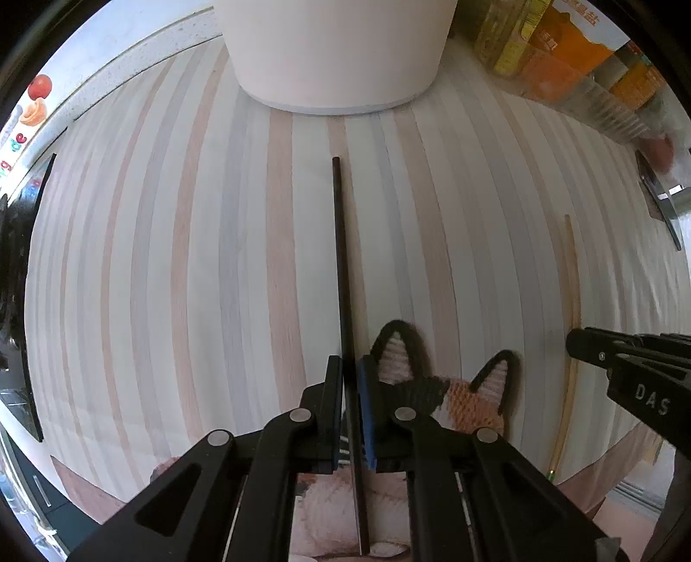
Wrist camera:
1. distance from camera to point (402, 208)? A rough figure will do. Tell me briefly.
Close to 130 millimetres.
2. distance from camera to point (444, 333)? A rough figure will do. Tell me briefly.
Close to 123 millimetres.
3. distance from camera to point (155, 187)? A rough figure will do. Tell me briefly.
Close to 132 millimetres.
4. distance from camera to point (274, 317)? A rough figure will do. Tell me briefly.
Close to 124 millimetres.
